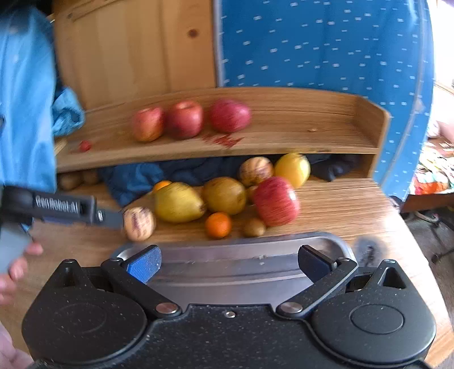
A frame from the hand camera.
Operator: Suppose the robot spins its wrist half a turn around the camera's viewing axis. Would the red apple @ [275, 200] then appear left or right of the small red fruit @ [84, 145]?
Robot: left
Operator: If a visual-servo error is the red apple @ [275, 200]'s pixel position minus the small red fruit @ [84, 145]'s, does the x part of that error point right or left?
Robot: right
